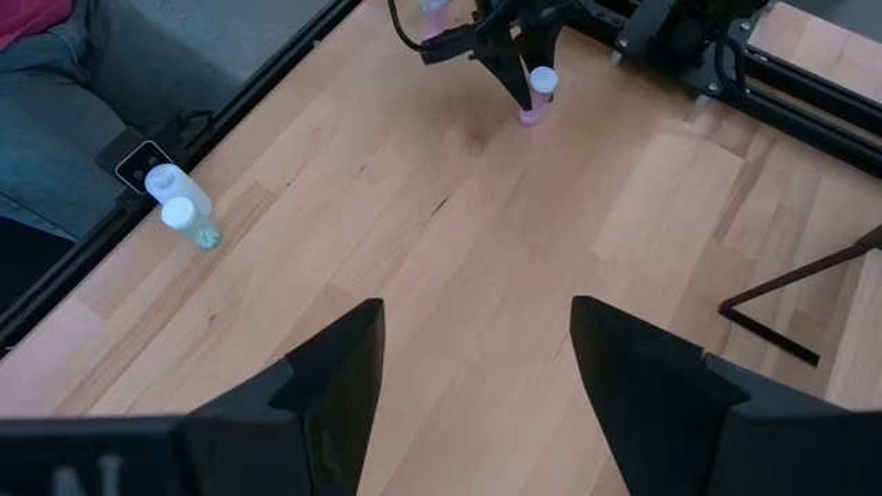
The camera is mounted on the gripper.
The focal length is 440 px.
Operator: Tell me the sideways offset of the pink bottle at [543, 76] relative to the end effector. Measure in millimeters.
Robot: right 87
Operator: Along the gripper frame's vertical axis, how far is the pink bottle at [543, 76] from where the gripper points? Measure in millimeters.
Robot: up 57
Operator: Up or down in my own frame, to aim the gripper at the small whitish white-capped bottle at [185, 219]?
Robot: down
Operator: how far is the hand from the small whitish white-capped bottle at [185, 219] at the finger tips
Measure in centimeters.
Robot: 34.4
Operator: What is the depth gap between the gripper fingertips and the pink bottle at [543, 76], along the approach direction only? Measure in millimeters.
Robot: 365
